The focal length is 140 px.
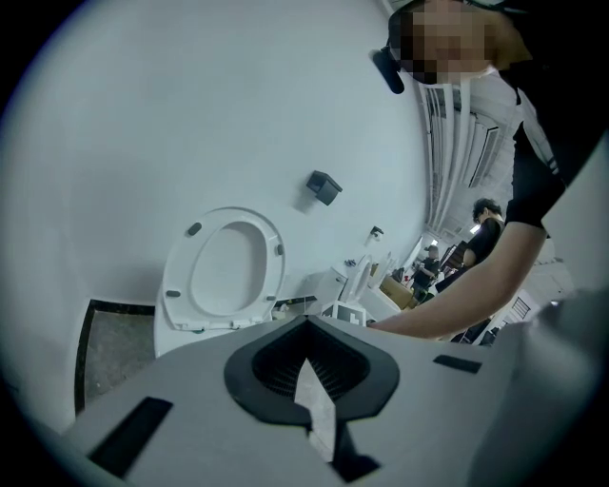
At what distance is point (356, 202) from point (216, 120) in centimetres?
112.2

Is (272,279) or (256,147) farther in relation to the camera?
(256,147)

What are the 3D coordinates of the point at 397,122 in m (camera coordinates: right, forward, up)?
(0.883, 0.999, 1.154)

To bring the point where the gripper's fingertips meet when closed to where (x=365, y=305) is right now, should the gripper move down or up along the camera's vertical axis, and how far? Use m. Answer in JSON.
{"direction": "down", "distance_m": 0.845}

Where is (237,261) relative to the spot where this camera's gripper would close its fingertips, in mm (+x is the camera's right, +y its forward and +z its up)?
(-225, 322, -8)

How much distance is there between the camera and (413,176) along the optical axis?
178.3cm

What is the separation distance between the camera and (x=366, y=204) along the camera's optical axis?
1325mm

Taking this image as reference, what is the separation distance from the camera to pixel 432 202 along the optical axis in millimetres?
3314

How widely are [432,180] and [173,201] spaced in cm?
418.4

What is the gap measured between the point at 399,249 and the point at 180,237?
390.9 cm

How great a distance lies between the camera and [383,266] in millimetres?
2129

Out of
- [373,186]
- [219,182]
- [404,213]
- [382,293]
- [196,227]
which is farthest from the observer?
[404,213]

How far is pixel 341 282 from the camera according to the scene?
108.9cm

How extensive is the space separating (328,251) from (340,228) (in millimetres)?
234

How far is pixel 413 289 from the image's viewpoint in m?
2.483

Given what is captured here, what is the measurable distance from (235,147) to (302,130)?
0.343m

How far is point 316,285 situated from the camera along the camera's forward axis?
147.4cm

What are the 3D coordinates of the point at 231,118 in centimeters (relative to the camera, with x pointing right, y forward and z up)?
(-29.0, 42.4, 48.7)

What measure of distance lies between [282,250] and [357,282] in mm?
910

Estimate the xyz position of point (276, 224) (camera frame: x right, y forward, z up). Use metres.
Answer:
(-0.167, 0.816, 0.104)

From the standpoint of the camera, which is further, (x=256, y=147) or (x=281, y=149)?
(x=281, y=149)

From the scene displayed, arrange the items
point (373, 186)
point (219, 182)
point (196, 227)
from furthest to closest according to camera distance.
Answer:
point (373, 186) → point (219, 182) → point (196, 227)

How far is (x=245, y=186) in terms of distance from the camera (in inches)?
23.83

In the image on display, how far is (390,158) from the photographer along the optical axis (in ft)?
3.962

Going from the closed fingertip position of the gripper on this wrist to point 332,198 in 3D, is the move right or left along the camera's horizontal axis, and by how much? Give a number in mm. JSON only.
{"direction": "right", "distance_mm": 156}

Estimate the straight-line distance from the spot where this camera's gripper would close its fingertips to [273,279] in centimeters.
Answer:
41.3

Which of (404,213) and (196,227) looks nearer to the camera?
(196,227)
